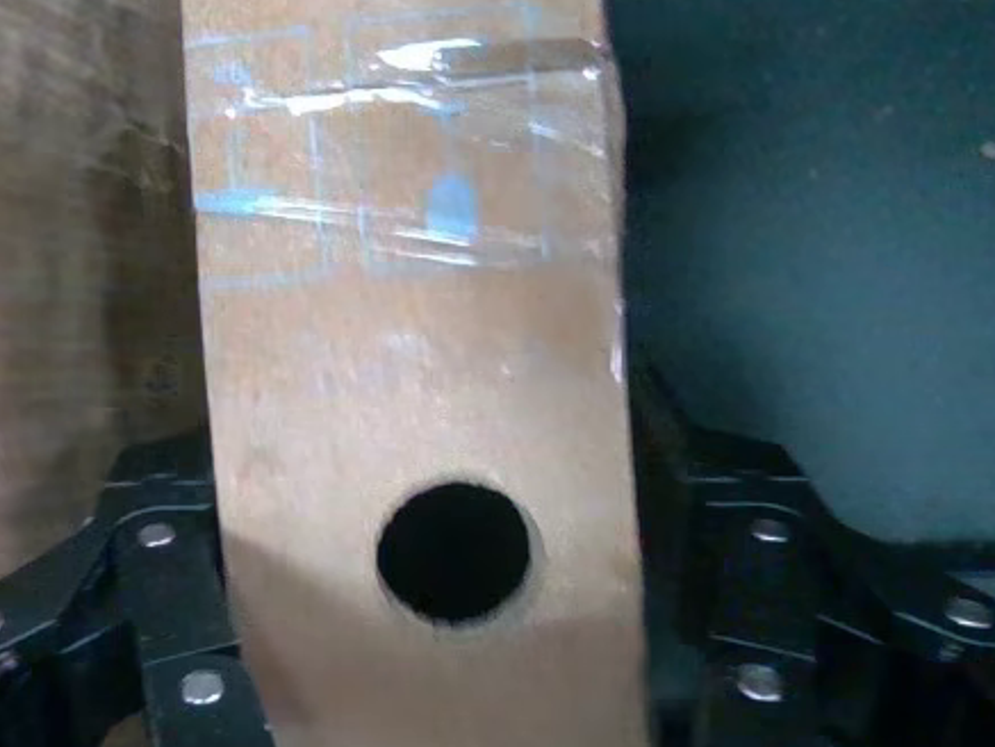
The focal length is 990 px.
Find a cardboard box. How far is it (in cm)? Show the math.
Location: (404, 281)
Opposite edges: (204, 352), (623, 326)
Span in the image = √((623 − 204)² + (352 − 326)²) = 420 px
Actual span ≈ 5.4 cm
Depth = focal length × actual span ÷ span in the image = 990 × 5.4 ÷ 420 = 12.7 cm
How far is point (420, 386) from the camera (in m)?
0.13
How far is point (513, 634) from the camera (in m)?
0.13
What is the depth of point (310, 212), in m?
0.13
